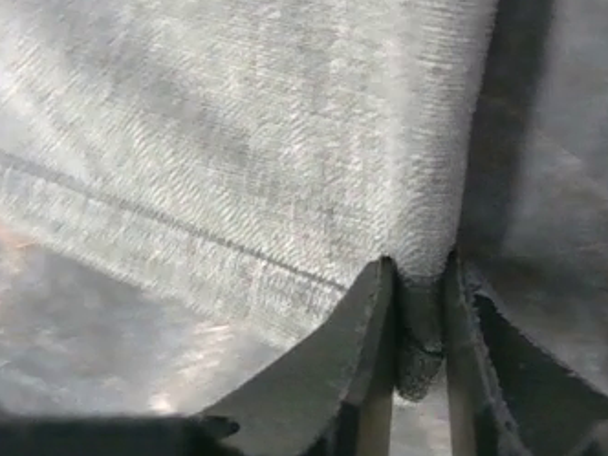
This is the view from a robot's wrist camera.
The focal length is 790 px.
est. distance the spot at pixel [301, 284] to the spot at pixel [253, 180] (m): 0.024
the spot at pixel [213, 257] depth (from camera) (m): 0.180
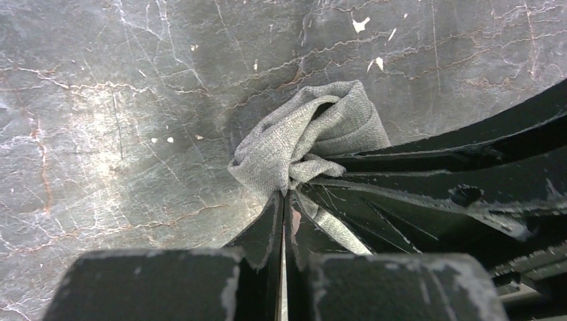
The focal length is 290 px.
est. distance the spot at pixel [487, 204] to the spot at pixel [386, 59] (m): 0.112
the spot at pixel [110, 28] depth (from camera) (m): 0.120
